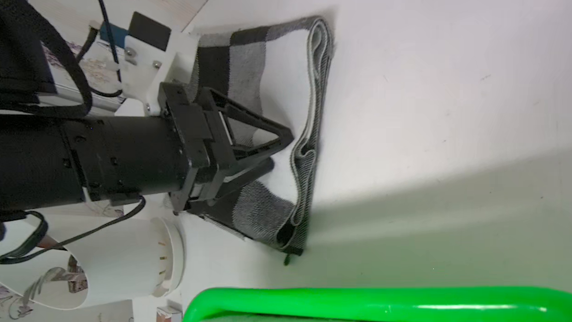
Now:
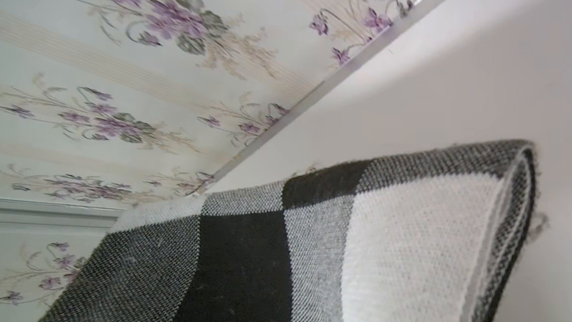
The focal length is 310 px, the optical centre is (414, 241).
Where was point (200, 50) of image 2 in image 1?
out of view
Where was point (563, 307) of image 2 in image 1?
out of view
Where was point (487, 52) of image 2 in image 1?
out of view
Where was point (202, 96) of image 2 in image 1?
out of view
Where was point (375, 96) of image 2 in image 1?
out of view
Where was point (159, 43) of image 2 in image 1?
out of view
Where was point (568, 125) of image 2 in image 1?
out of view
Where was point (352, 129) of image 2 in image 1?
out of view
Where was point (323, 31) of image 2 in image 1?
out of view
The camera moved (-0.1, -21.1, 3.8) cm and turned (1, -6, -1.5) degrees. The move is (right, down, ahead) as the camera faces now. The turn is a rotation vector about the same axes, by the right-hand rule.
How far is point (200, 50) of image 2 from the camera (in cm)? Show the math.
In image 1: out of view, so can't triangulate
Depth by eye ≈ 31.0 cm
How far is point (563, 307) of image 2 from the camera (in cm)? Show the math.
In image 1: out of view, so can't triangulate
Depth by eye ≈ 18.9 cm
